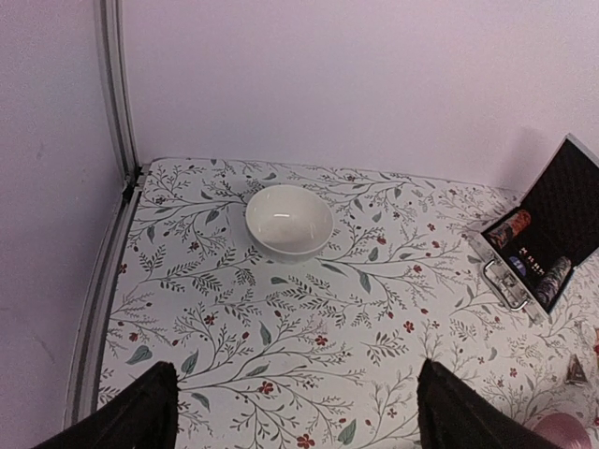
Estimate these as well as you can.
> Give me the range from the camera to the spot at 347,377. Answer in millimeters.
The distance from the camera to the spot at 347,377 is 345 mm.
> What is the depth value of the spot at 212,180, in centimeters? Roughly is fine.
The spot at 212,180 has a depth from the camera of 52 cm.
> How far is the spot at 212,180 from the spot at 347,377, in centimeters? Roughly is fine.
In the real scene, the spot at 212,180 and the spot at 347,377 are separated by 37 cm, point to point.
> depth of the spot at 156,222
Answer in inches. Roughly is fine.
The spot at 156,222 is at a depth of 18 in.
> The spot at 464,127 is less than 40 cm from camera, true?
No.
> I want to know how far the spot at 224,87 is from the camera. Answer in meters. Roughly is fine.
The range from the camera to the spot at 224,87 is 0.46 m.
